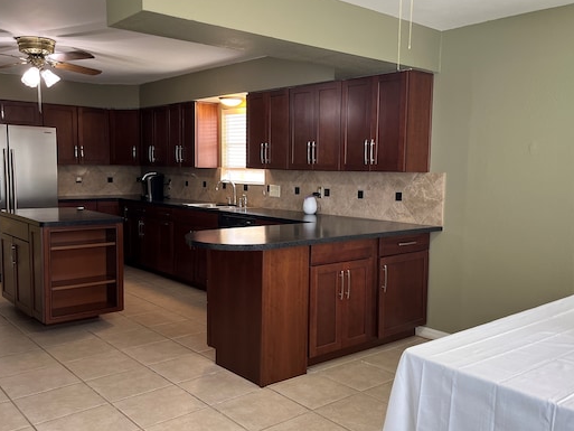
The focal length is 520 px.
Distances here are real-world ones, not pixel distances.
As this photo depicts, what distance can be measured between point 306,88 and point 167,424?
3.09m

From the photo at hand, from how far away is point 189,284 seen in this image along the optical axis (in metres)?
6.03

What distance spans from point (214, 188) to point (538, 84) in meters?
4.06

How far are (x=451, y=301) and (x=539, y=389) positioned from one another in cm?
290

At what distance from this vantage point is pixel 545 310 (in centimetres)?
209

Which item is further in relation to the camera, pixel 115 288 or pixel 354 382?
pixel 115 288

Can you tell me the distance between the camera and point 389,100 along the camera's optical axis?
4.10 meters

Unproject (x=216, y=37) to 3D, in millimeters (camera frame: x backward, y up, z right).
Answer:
(-3131, 1057, -417)

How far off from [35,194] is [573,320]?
6.01 metres

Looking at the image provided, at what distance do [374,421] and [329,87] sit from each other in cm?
281

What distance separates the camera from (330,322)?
11.9 ft

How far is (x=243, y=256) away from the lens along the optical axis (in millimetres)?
3338

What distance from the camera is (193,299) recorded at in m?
5.48

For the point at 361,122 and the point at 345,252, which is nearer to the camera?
the point at 345,252

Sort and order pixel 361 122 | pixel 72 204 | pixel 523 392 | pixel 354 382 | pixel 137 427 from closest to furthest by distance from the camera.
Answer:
pixel 523 392 → pixel 137 427 → pixel 354 382 → pixel 361 122 → pixel 72 204

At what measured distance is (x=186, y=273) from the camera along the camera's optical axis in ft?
19.6

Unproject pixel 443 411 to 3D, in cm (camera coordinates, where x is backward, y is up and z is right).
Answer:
(-146, -55, 44)

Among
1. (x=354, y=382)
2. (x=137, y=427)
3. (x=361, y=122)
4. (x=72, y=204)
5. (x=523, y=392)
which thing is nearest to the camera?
(x=523, y=392)

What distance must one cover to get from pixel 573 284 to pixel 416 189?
4.54 feet

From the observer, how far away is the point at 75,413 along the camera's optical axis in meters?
2.95

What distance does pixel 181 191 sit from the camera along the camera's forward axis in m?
7.22

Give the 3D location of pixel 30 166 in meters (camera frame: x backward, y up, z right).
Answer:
(-6.28, 0.58, -3.01)
